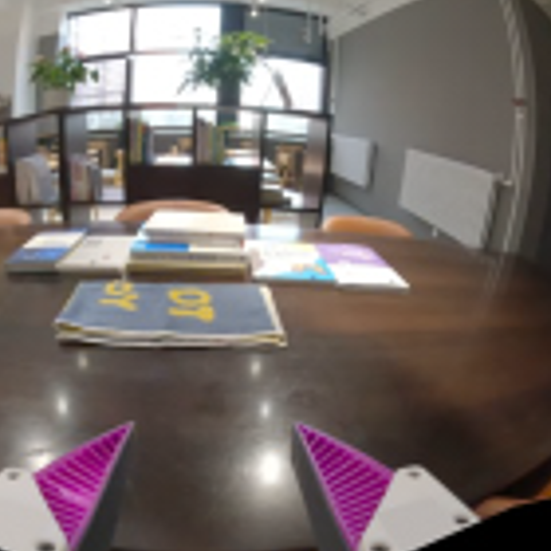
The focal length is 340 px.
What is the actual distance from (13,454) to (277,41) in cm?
669.4

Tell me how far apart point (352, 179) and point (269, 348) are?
16.415 feet

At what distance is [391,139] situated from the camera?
4032 mm

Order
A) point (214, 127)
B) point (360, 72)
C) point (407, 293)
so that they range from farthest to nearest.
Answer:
point (360, 72) → point (214, 127) → point (407, 293)

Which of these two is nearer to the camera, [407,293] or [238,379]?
[238,379]

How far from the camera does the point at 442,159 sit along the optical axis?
2951 mm

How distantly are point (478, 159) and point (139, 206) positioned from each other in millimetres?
2875

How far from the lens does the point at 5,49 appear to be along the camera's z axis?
3572mm

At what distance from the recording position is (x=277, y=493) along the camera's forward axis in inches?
11.64

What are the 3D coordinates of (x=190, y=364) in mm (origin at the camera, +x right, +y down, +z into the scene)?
(-116, 124, 462)

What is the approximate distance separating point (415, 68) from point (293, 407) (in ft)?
13.63

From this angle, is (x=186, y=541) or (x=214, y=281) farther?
(x=214, y=281)

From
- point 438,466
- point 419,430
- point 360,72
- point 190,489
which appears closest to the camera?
point 190,489

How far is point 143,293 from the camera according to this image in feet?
1.92

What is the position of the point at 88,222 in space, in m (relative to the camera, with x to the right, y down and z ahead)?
(-0.604, -0.184, 1.004)

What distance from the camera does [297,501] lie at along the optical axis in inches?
11.40

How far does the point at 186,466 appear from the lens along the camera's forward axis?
30.9cm

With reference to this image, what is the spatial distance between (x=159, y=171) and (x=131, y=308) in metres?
1.37

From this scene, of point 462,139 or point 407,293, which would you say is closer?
point 407,293

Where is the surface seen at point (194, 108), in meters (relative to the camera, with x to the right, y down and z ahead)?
(-0.404, -0.927, 1.701)

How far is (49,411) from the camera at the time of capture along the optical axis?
1.071 feet

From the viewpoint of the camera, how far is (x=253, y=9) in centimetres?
474.4

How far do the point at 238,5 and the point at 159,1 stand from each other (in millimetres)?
1424
